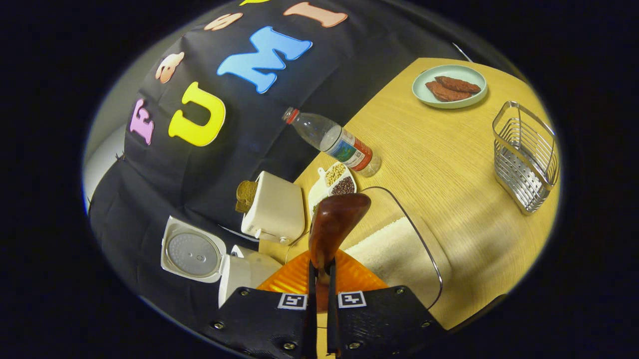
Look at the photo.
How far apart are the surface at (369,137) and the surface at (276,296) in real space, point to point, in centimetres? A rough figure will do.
Roughly 45 cm.

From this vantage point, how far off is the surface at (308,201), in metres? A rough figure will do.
Roughly 0.46 m.

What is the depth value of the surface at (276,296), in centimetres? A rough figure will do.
Roughly 6 cm.

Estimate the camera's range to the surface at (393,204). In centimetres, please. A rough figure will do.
Roughly 26 cm.

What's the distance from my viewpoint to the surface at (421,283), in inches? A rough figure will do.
Roughly 6 in.

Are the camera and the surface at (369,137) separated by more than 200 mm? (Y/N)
Y.

